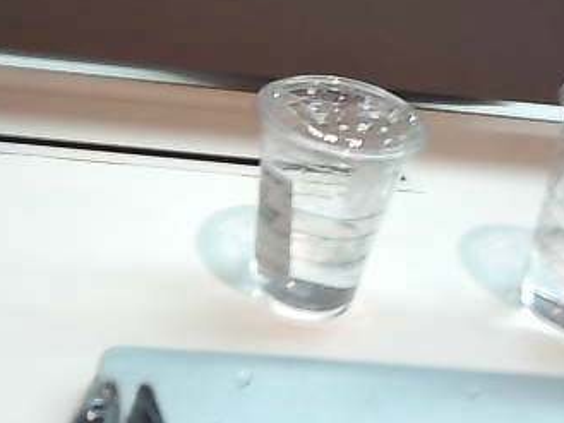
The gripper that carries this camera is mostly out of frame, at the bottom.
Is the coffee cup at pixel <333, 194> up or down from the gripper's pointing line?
down
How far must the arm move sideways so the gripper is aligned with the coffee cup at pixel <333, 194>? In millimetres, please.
right: 77 millimetres
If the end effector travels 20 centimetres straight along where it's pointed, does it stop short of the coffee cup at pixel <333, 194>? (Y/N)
Y
